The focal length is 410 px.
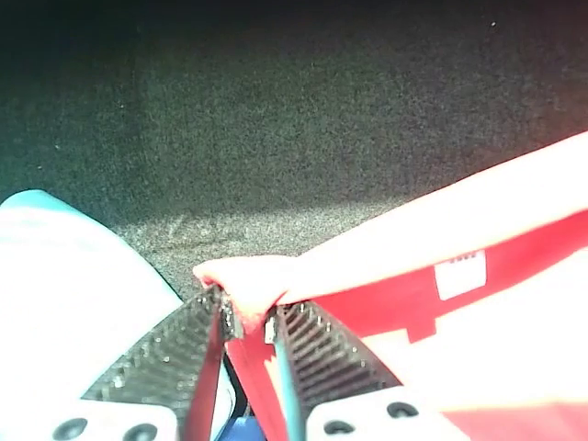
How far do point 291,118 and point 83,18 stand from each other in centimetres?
12.7

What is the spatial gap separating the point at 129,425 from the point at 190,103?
170 mm

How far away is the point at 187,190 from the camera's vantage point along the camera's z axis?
207 mm

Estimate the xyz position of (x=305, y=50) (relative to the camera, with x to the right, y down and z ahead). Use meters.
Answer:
(0.006, -0.082, 0.203)

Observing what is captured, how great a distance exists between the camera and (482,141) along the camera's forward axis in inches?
7.40

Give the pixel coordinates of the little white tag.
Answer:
(459, 274)

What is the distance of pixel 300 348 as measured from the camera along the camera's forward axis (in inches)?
3.79

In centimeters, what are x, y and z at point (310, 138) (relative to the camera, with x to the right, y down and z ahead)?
(0.9, -3.9, 20.0)

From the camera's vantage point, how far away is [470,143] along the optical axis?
0.189 meters

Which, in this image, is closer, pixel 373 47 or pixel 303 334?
pixel 303 334

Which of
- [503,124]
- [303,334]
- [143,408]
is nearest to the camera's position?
[143,408]

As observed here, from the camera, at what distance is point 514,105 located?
0.614 feet

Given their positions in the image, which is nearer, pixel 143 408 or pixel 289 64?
pixel 143 408

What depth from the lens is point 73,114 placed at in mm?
220

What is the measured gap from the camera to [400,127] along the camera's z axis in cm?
19.4

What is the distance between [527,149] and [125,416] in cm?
18.7

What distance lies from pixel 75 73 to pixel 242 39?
0.301 ft

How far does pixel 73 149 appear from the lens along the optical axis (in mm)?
219
